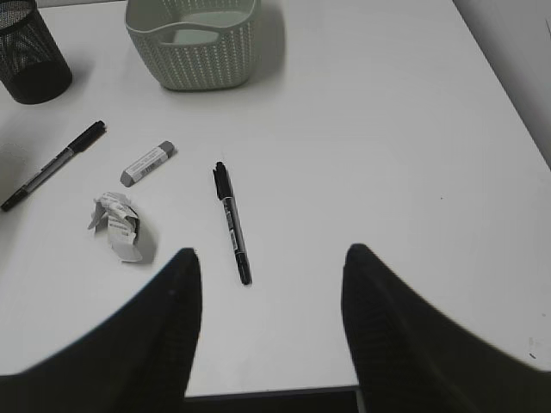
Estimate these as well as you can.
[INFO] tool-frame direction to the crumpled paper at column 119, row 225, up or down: down
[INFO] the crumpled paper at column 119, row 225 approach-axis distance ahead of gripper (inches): 9.2
